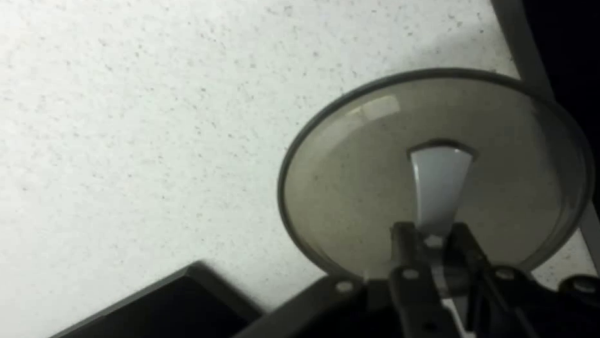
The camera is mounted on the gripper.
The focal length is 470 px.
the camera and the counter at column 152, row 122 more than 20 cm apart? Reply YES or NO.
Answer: YES
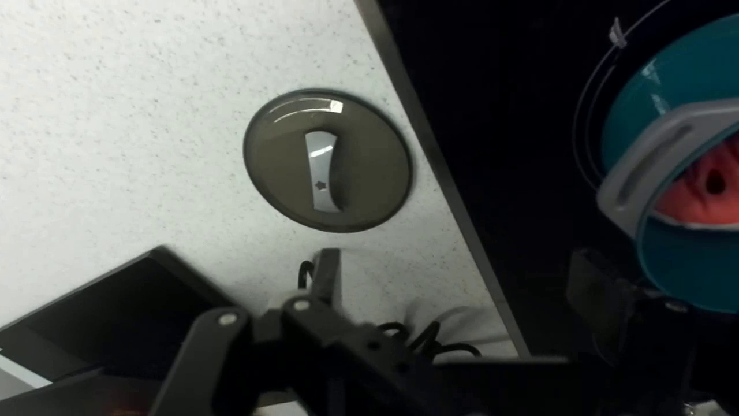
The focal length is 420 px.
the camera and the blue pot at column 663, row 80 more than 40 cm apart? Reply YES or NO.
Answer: NO
